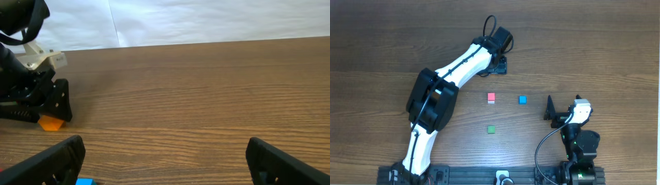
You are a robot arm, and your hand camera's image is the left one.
Operator: Distance, please: fingertips to the orange cube at pixel <50, 123>. Use cm. Round it. Answer in JSON.
Robot: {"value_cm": 30}
